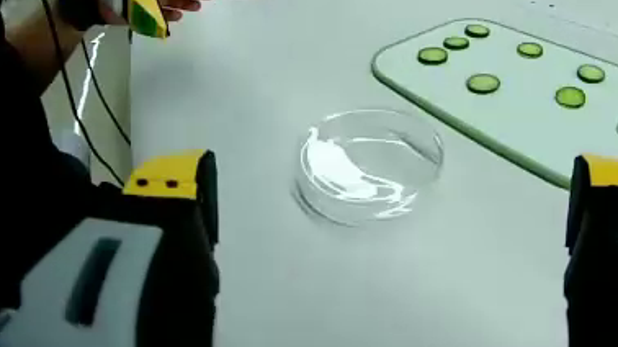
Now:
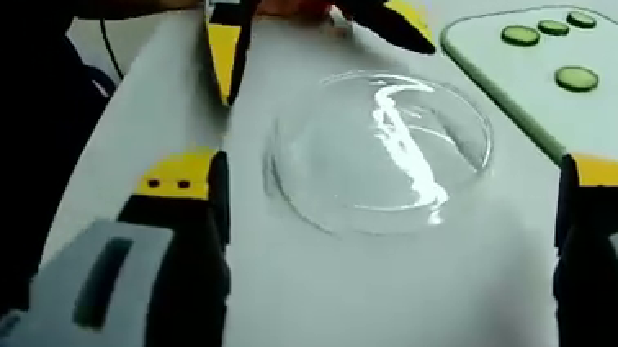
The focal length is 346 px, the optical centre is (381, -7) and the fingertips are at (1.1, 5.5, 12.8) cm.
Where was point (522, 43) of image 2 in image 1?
[435, 62]
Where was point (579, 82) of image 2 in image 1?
[485, 86]
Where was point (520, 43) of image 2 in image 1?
[434, 62]
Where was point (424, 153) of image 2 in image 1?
[391, 159]
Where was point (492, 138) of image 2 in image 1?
[440, 140]
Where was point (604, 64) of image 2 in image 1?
[501, 67]
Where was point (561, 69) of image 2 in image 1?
[470, 78]
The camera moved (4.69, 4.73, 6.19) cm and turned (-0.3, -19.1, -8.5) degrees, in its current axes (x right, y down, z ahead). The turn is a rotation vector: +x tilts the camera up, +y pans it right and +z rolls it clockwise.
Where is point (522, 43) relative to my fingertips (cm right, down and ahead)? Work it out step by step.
Match in image 1: (435, 62)
Lens distortion: small
With the camera's turn undone = (435, 62) rotated by (0.3, 19.1, 8.5) degrees = (551, 85)
Parallax in y = 85 - 43 = 42 px
Pixels from centre = 85 - (-7) = 92 px
Depth = (focal length × move down - pixels from centre × move ahead) / parallax = (346 × 4.73 - 92 × 6.19) / 42 = (1636.58 - 569.48) / 42 = 1067.1 / 42 = 25.4 cm
Right of the camera ≈ 11.1 cm
Down from the camera ≈ 3.9 cm
Offset = (right, down, depth) - fingertips = (11.1, 3.9, 25.4) - (1.1, 5.5, 12.8) = (10.0, -1.6, 12.6) cm
Between the fingers? no
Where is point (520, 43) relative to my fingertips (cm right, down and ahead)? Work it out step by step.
Match in image 1: (434, 62)
Lens distortion: small
With the camera's turn undone = (434, 62) rotated by (0.3, 19.1, 8.5) degrees = (550, 85)
Parallax in y = 85 - 43 = 42 px
Pixels from centre = 85 - (-7) = 92 px
Depth = (focal length × move down - pixels from centre × move ahead) / parallax = (346 × 4.73 - 92 × 6.19) / 42 = (1636.58 - 569.48) / 42 = 1067.1 / 42 = 25.4 cm
Right of the camera ≈ 10.9 cm
Down from the camera ≈ 3.9 cm
Offset = (right, down, depth) - fingertips = (10.9, 3.9, 25.4) - (1.1, 5.5, 12.8) = (9.8, -1.6, 12.6) cm
Between the fingers? no
